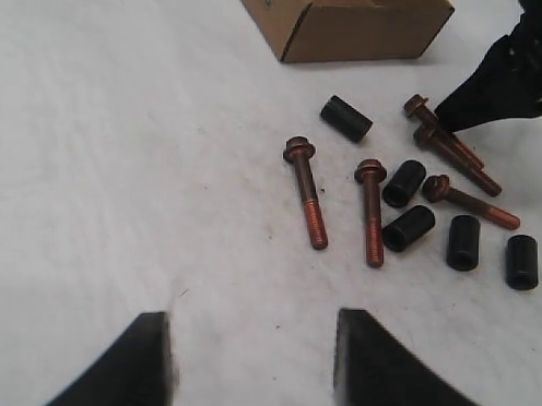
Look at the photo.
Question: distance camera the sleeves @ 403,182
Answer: Close to 13.5 inches.

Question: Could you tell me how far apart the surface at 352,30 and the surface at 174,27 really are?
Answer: Close to 5.2 inches.

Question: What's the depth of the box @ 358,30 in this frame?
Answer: Approximately 16.0 inches.

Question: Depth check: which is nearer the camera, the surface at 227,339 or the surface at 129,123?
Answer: It's the surface at 227,339.

